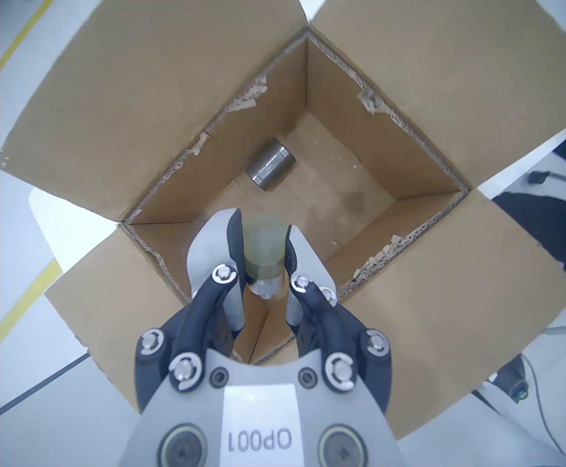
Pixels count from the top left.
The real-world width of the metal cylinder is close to 6.9 centimetres.
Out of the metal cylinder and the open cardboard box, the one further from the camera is the metal cylinder.
